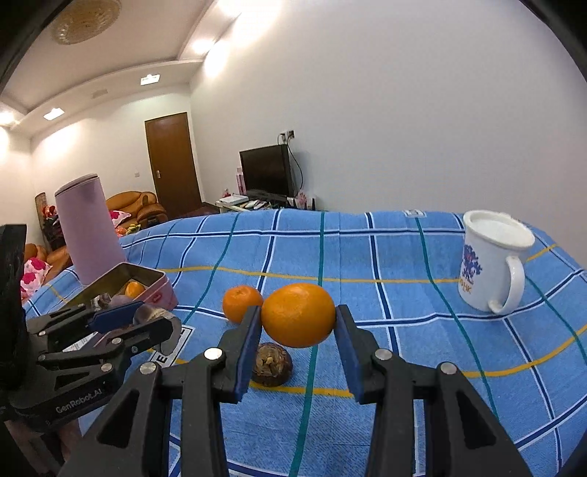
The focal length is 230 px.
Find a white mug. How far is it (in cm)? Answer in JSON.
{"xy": [484, 250], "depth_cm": 17.2}
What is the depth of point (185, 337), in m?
0.218
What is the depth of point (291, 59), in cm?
132.5
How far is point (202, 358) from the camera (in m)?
0.072
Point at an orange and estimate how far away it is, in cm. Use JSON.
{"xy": [298, 315], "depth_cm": 10.4}
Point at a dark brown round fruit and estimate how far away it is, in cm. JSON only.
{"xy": [274, 366], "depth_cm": 16.2}
